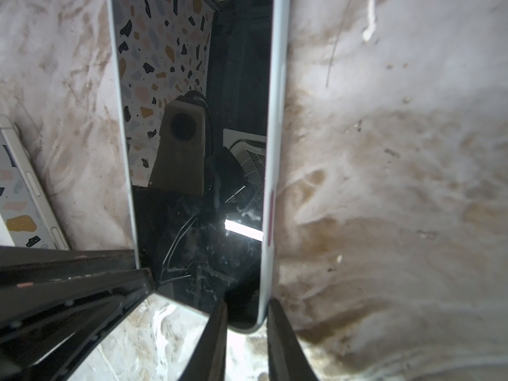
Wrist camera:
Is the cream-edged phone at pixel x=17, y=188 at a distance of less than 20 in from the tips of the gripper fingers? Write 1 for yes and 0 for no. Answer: 1
